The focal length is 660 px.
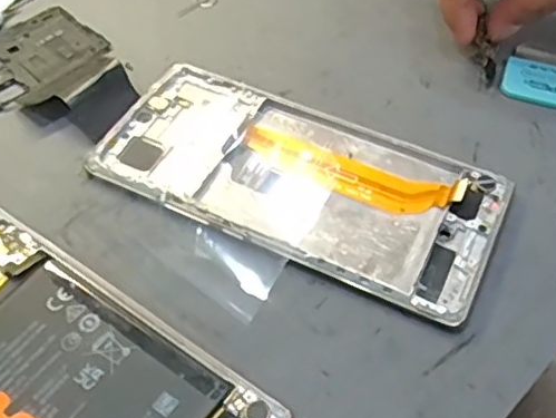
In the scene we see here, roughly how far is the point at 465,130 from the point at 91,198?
160 mm

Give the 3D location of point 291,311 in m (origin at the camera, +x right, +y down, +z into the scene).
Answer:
(0.005, 0.036, 0.233)

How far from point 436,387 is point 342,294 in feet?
0.147

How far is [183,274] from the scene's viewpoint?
0.787 ft

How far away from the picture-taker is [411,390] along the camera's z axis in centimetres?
21.5

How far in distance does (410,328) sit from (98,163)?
5.43 inches

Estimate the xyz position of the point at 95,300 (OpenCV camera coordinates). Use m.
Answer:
(-0.062, 0.031, 0.228)

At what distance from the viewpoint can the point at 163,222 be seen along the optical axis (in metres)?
0.255

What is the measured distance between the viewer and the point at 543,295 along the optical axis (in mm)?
235

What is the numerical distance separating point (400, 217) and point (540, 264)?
5.5 centimetres

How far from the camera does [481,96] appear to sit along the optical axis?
0.298 m

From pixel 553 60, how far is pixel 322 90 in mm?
113

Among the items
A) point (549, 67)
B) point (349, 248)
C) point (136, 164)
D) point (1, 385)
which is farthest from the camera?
point (549, 67)

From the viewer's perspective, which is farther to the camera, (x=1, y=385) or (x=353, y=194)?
(x=353, y=194)

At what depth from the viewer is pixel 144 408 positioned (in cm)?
20.6

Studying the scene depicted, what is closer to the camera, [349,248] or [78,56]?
[349,248]

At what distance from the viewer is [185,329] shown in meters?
0.224

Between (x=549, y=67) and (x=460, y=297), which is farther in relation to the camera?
(x=549, y=67)

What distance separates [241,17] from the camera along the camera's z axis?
13.19 inches

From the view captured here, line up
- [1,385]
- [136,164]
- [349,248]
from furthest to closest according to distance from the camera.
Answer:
[136,164]
[349,248]
[1,385]

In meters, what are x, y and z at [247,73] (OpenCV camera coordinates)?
(-0.014, -0.064, 0.309)

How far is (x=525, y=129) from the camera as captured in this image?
0.932 ft

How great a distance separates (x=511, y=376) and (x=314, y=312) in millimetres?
69
